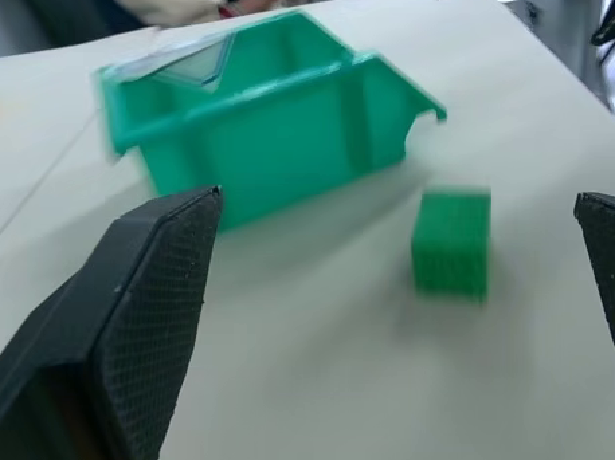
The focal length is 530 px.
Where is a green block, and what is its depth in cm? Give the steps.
Location: (453, 239)
Edges: (411, 241), (489, 245)
Apparent size = √((489 − 411)² + (245 − 241)²) = 78 px
Actual size ≈ 3.2 cm
Depth = focal length × actual size ÷ apparent size = 530 × 3.2 ÷ 78 = 21.7 cm
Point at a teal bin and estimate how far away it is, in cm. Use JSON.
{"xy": [269, 114], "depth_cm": 26.7}
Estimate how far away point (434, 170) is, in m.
0.33
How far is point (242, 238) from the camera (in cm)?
30.2
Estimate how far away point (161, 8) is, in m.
0.94
